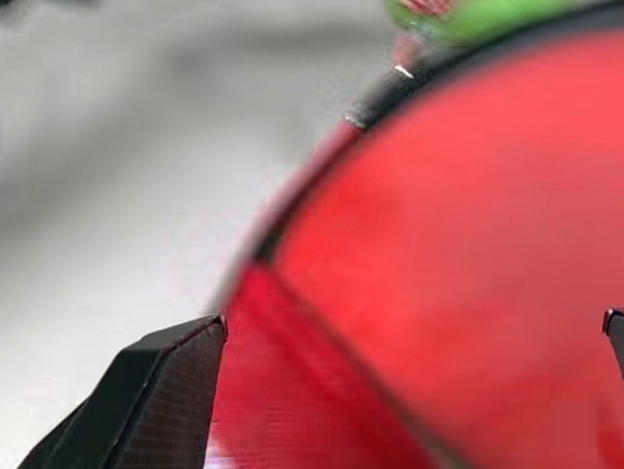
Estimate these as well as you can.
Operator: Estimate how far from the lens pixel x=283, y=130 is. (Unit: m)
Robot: 0.227
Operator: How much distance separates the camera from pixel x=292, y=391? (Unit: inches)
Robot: 5.7
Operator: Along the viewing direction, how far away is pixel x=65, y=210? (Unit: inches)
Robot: 9.7
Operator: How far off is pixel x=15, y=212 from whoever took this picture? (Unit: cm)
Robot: 25.7
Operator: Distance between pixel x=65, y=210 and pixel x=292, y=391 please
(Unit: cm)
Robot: 14.8
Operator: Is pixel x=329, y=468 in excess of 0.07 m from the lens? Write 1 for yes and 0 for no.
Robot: 1
